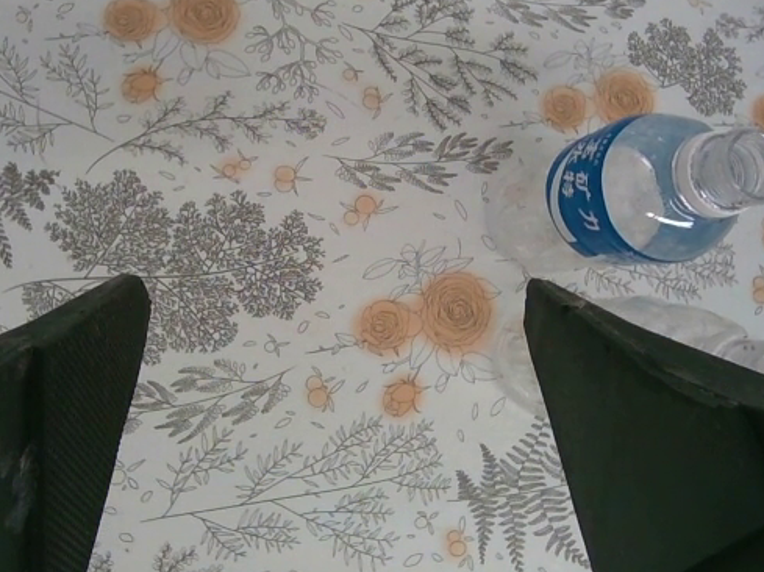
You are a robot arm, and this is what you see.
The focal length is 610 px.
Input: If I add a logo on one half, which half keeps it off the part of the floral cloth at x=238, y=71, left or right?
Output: Right
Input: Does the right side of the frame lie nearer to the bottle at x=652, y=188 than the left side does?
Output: Yes
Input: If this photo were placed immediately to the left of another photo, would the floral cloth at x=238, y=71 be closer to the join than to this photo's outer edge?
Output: No
